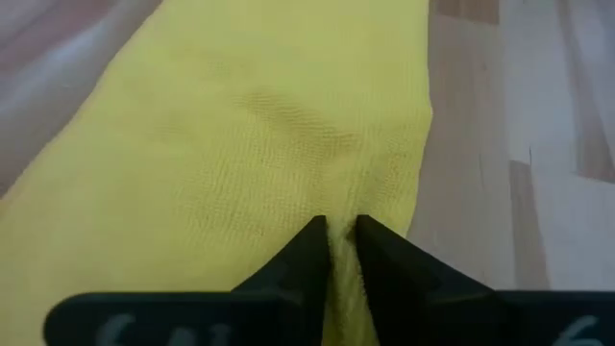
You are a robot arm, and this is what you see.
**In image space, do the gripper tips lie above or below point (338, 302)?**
Above.

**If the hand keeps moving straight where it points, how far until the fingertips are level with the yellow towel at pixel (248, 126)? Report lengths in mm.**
25 mm.

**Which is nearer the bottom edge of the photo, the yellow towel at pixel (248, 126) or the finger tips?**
The finger tips.

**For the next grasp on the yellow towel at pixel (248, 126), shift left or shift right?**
Left.

